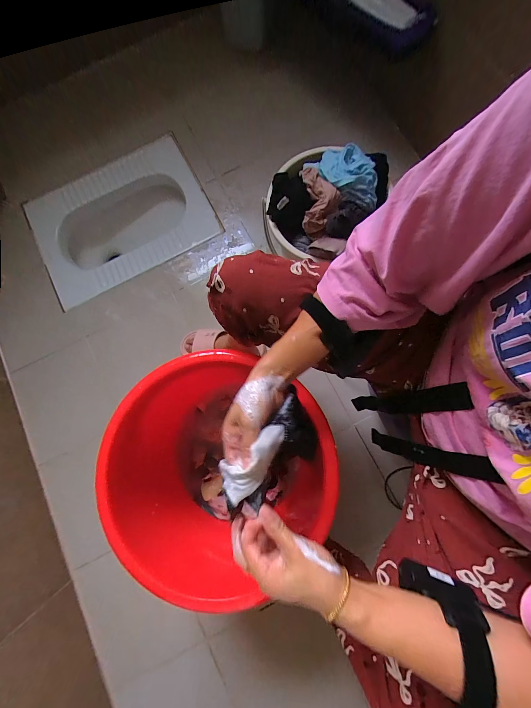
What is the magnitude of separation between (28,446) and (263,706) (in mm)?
907

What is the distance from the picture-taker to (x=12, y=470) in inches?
28.86

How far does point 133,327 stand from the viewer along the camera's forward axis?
85.3 cm

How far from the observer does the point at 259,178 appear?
1079 mm

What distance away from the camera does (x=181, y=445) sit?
0.656 meters

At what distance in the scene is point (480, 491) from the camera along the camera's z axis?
339 mm

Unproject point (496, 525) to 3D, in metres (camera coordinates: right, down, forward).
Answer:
(0.306, 0.227, 0.371)

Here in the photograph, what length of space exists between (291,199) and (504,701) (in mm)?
712

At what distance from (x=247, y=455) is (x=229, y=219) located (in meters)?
0.827

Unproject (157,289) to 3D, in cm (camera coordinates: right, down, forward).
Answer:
(-33.0, -19.9, 86.1)

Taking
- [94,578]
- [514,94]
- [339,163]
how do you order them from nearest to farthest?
[514,94]
[339,163]
[94,578]

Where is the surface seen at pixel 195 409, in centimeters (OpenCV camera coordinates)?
(-16.5, 13.2, 66.5)

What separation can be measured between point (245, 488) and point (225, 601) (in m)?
0.237

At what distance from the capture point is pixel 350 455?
770 mm

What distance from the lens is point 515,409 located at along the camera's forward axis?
0.251m

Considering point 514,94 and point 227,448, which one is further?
point 227,448

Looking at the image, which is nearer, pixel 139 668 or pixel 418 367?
pixel 418 367

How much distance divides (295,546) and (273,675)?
792 millimetres

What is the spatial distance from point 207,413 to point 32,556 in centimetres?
54.0

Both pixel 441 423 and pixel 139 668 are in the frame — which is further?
pixel 139 668

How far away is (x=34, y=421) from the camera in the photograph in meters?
0.780

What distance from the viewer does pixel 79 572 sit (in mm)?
739

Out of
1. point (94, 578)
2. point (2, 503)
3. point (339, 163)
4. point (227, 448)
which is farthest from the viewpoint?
point (94, 578)
